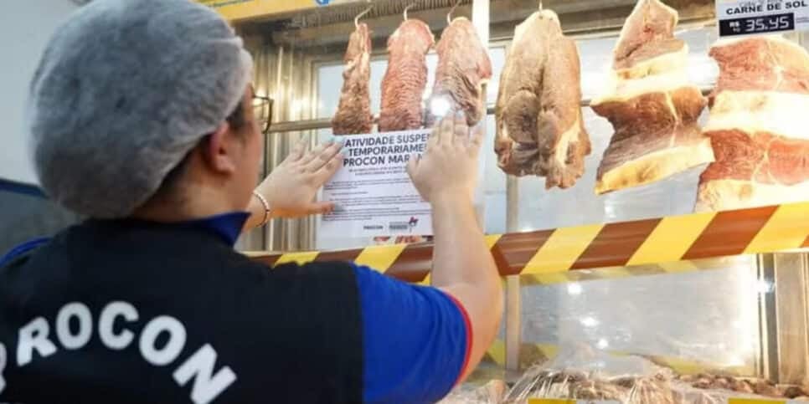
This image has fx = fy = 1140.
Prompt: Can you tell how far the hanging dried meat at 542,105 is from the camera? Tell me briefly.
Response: Looking through the camera, the hanging dried meat at 542,105 is about 231.0 cm away.

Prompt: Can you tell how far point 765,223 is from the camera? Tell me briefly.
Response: Looking through the camera, point 765,223 is about 201.4 cm away.

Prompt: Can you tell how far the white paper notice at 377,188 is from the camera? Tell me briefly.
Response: Looking through the camera, the white paper notice at 377,188 is about 226.3 cm away.

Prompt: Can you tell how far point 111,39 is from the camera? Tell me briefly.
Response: Looking through the camera, point 111,39 is about 151.0 cm away.

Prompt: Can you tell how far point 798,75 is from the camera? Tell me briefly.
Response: Looking through the camera, point 798,75 is about 214.0 cm away.

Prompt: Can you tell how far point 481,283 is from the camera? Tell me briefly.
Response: Looking through the camera, point 481,283 is about 170.9 cm away.

